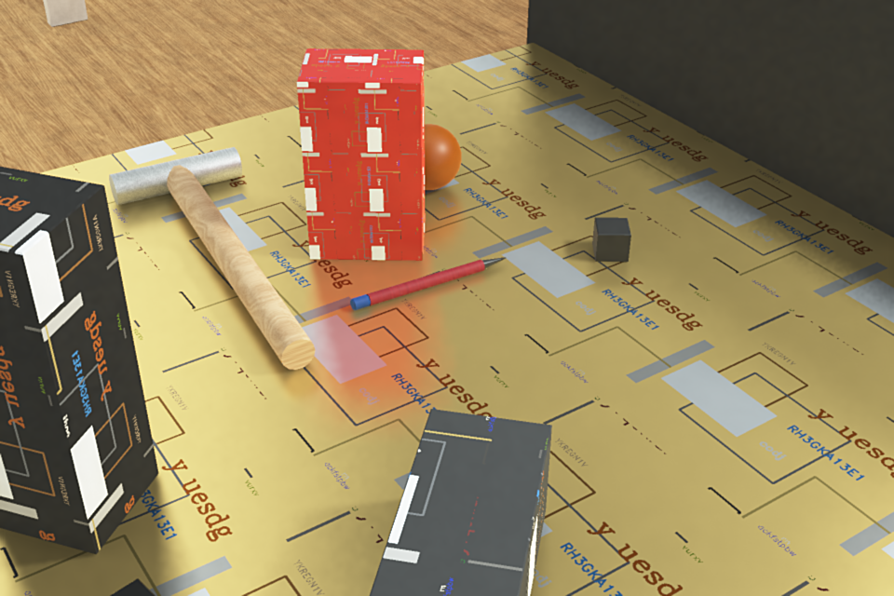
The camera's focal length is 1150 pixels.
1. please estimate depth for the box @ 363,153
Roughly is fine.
Approximately 86 cm
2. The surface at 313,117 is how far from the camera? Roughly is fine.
Approximately 84 cm
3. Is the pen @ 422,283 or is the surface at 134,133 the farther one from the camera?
The surface at 134,133
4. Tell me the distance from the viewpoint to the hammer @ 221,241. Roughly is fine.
Approximately 89 cm
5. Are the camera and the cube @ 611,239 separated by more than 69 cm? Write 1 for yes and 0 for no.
1
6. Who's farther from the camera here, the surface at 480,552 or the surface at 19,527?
The surface at 19,527
